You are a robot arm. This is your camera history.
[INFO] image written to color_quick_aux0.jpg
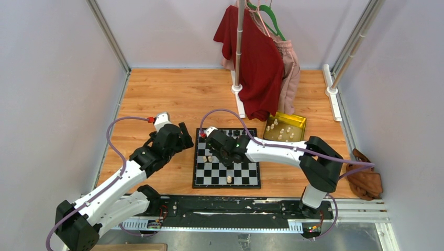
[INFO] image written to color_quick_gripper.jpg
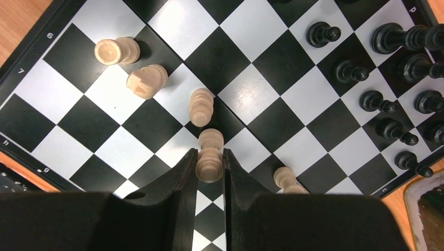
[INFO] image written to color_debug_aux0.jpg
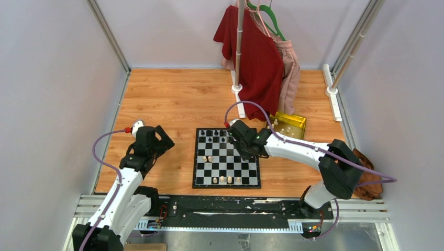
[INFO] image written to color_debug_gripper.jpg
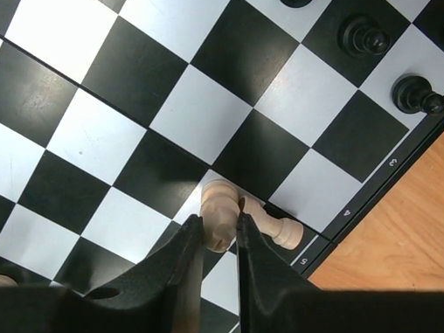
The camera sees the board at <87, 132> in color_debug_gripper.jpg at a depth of 6.3 inches.
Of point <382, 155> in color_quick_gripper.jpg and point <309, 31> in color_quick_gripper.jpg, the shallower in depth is point <309, 31> in color_quick_gripper.jpg.
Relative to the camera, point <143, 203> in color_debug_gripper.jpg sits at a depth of 6.8 inches.
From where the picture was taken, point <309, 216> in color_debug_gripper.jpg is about 7.0 inches away.
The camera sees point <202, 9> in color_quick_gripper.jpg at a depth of 5.4 inches.
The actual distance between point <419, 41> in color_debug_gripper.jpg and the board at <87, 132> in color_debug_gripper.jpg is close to 5.5 inches.
